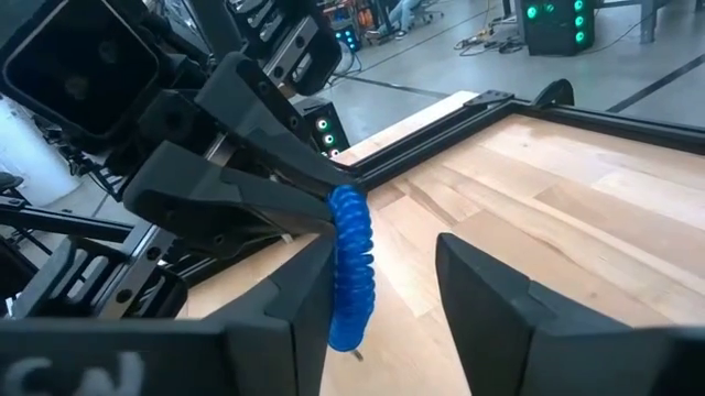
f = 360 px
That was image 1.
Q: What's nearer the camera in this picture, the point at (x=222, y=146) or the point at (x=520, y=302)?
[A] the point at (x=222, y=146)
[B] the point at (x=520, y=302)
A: [B] the point at (x=520, y=302)
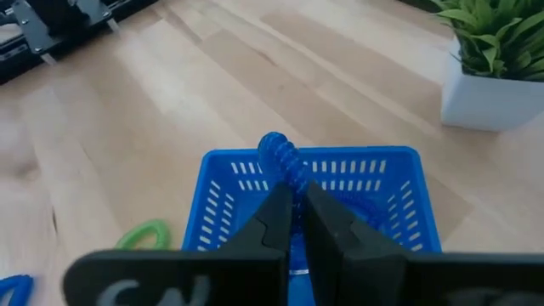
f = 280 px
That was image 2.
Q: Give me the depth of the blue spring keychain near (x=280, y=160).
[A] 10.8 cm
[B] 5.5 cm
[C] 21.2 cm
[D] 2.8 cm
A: [A] 10.8 cm
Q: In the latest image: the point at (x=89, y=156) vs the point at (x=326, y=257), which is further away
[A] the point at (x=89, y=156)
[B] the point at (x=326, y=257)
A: [A] the point at (x=89, y=156)
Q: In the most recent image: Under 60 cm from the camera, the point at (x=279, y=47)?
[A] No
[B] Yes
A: [B] Yes
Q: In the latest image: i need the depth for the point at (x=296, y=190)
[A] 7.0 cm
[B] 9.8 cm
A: [B] 9.8 cm
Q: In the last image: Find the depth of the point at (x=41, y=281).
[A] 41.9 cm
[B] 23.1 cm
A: [B] 23.1 cm
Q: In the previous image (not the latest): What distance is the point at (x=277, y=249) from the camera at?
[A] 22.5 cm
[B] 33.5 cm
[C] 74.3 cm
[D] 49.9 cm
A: [D] 49.9 cm
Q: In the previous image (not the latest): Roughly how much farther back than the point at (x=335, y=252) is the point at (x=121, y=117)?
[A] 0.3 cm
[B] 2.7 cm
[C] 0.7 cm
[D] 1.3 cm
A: [B] 2.7 cm
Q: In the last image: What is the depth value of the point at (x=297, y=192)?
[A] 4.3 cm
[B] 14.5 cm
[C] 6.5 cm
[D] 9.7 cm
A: [D] 9.7 cm
